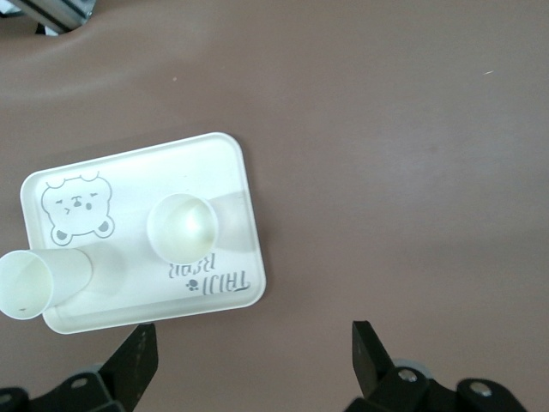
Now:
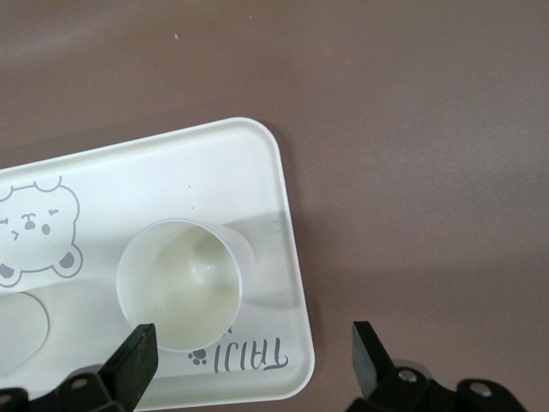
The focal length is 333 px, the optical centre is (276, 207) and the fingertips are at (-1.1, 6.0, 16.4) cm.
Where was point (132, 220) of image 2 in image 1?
[148, 198]
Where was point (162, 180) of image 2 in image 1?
[167, 172]
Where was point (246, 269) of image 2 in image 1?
[223, 227]
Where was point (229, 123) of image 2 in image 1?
[210, 136]
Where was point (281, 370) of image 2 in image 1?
[246, 290]
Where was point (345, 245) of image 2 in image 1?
[284, 211]
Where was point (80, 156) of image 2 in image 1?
[111, 158]
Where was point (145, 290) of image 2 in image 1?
[162, 236]
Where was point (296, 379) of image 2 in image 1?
[254, 294]
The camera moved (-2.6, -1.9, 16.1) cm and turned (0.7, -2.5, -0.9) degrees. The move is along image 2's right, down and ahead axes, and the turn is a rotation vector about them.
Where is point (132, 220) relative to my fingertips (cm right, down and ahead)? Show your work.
In image 1: (148, 198)
Lens distortion: small
Corrected for the turn = (148, 198) rotated by (-0.7, 2.5, 0.9) degrees = (165, 200)
Parallax in x = 165 - 132 = 33 px
Pixels from centre = 165 - 276 = -111 px
Depth = (focal length · move right - pixels from centre · move ahead) / parallax = (333 · (-2.6) - (-111) · 16.1) / 33 = (-865.8 - (-1787.1)) / 33 = 921.3 / 33 = 27.9 cm
Right of the camera = (x - centre x) · depth / focal length = (132 - 276) · 27.9 / 333 = -12.1 cm
Down from the camera = (y - centre y) · depth / focal length = (220 - 207) · 27.9 / 333 = 1.1 cm
Offset = (right, down, depth) - fingertips = (-12.1, 1.1, 27.9) - (-1.1, 6.0, 16.4) = (-11.0, -4.9, 11.5) cm
If I closed now, would that point be between the fingertips? no
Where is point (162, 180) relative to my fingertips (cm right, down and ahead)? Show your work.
In image 1: (167, 172)
Lens distortion: small
Corrected for the turn = (167, 172) rotated by (-0.7, 2.5, 0.9) degrees = (184, 175)
Parallax in x = 184 - 162 = 22 px
Pixels from centre = 184 - 276 = -92 px
Depth = (focal length · move right - pixels from centre · move ahead) / parallax = (333 · (-2.6) - (-92) · 16.1) / 22 = (-865.8 - (-1481.2)) / 22 = 615.4 / 22 = 28.0 cm
Right of the camera = (x - centre x) · depth / focal length = (162 - 276) · 28.0 / 333 = -9.6 cm
Down from the camera = (y - centre y) · depth / focal length = (180 - 207) · 28.0 / 333 = -2.3 cm
Offset = (right, down, depth) - fingertips = (-9.6, -2.3, 28.0) - (-1.1, 6.0, 16.4) = (-8.5, -8.3, 11.6) cm
If I closed now, would that point be between the fingertips? no
